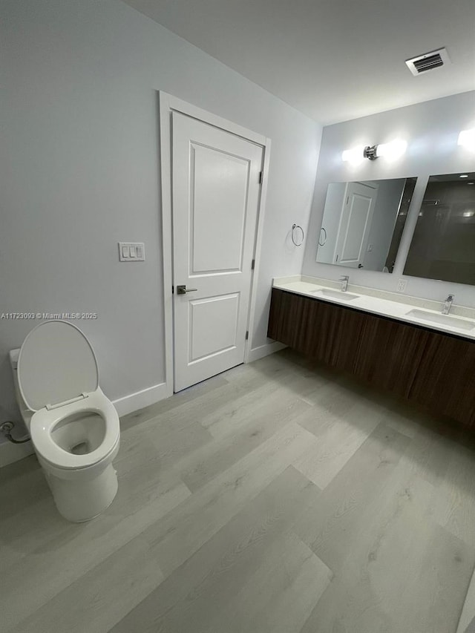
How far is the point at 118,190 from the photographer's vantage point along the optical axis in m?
1.40

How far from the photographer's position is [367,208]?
2.29 m

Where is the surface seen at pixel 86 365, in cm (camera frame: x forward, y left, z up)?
(139, 84, -27)

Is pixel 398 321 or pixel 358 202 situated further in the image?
pixel 358 202

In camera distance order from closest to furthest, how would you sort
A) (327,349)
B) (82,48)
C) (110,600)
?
(110,600) < (82,48) < (327,349)

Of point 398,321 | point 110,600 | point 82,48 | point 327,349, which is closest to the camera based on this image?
point 110,600

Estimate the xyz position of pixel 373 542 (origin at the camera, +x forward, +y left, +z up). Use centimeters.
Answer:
(115, -63, -105)

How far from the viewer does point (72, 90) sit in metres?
1.17

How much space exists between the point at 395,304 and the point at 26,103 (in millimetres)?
2607

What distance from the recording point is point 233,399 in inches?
80.3

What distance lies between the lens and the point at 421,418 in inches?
77.1

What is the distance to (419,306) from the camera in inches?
81.4

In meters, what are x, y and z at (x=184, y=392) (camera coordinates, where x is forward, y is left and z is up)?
(2.08, 0.44, -0.64)

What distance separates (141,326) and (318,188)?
220 centimetres

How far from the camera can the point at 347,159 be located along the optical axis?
91.0 inches

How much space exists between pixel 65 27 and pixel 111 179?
23.1 inches

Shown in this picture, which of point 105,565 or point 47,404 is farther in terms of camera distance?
point 47,404

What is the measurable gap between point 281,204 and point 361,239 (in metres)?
0.82

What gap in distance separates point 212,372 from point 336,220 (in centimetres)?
191

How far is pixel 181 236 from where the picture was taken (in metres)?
1.70

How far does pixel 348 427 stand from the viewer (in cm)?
184

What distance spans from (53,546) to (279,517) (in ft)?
3.30

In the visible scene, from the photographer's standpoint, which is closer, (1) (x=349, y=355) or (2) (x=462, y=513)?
(2) (x=462, y=513)
